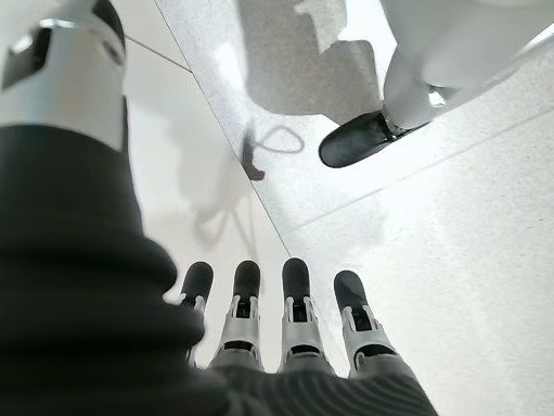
**Question:** Guess how far pixel (318, 2) is from the lens. [centimeters] Reply in plain English.
**Answer:** From where the picture was taken, pixel (318, 2) is about 50.8 cm away.

**Question:** what depth is pixel (201, 130) at
[centimeters] Reply in plain English.
**Answer:** From where the picture was taken, pixel (201, 130) is about 38.3 cm away.

**Question:** How far does the camera sit from pixel (224, 101) in centimeters? Reply in plain English.
**Answer:** The distance between the lens and pixel (224, 101) is 54.3 cm.

**Question:** How far back from the lens is pixel (321, 269) in centimeters? Reply in plain English.
**Answer:** The camera sees pixel (321, 269) at a depth of 58.9 cm.

